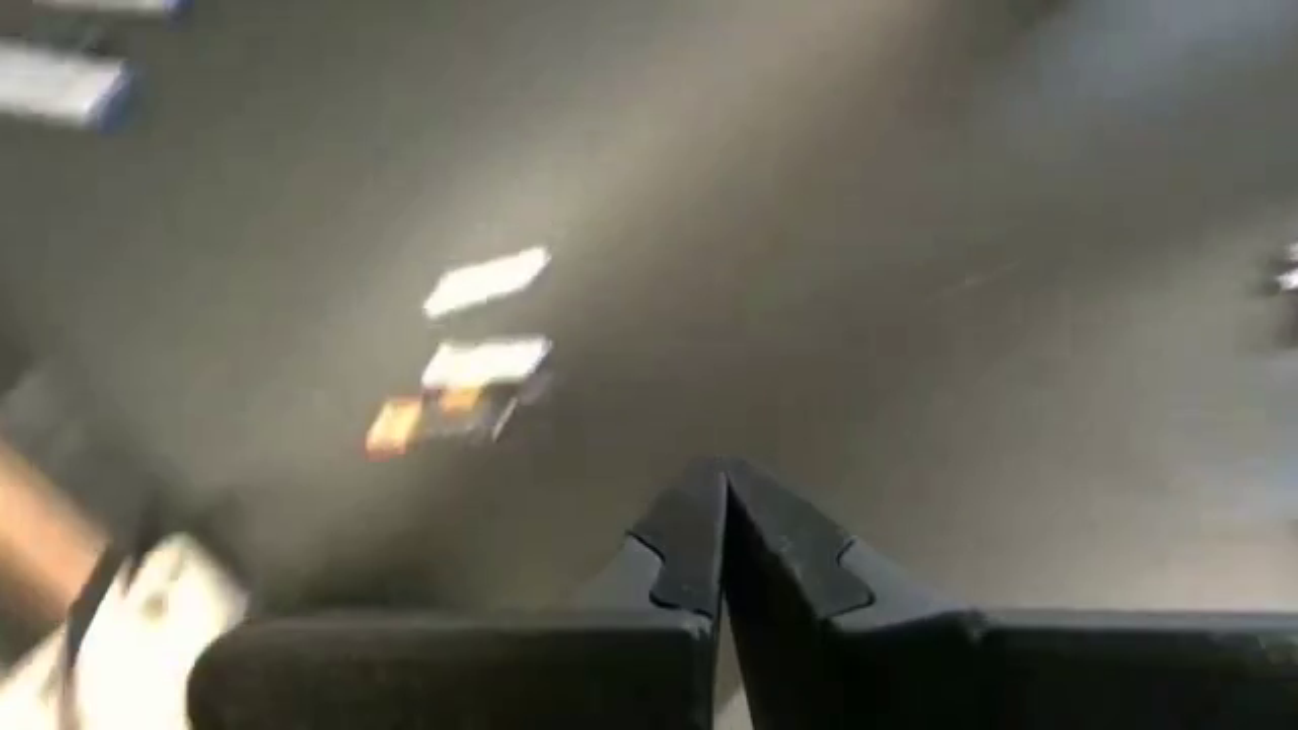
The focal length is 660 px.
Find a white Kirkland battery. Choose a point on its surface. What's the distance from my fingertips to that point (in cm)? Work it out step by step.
Where the fingertips would meet: at (715, 486), depth ≈ 11.0 cm
White Kirkland battery: at (61, 88), depth ≈ 24.5 cm
Ahead = object depth - fingertip depth = 24.5 - 11.0 = 13.5 cm
Right of the fingertips ≈ -23.4 cm
Down from the fingertips ≈ -12.6 cm
Total distance = √(ahead² + right² + down²) = √(13.5² + (-23.4)² + (-12.6)²) = 29.8 cm
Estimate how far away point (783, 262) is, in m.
0.291
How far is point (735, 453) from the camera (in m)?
0.290
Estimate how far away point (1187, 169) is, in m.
0.320
